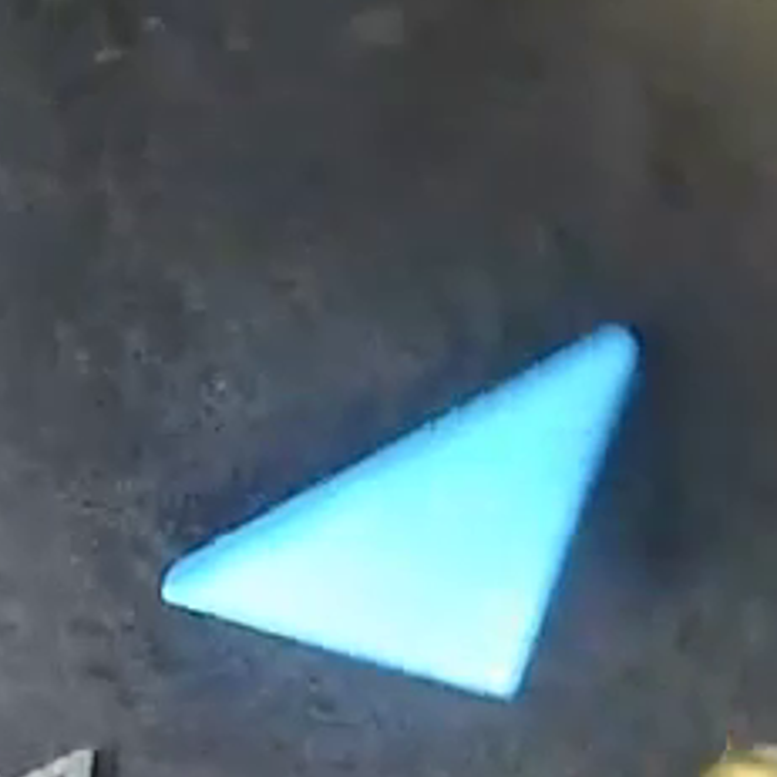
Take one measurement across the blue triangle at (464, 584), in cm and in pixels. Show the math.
Actual span: about 2.6 cm
Edge pixels: (388, 445), (520, 687)
Apparent span = sqrt((520 - 388)^2 + (687 - 445)^2) = 276 px
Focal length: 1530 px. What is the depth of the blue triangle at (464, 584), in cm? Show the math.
Depth = focal length * actual span / apparent span = 1530 * 2.6 / 276 = 14.4 cm
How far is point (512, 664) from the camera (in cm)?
14.3
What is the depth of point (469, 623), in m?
0.142
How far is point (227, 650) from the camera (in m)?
0.153
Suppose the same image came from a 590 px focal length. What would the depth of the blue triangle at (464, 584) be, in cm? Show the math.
Depth = focal length * actual span / apparent span = 590 * 2.6 / 276 = 5.6 cm
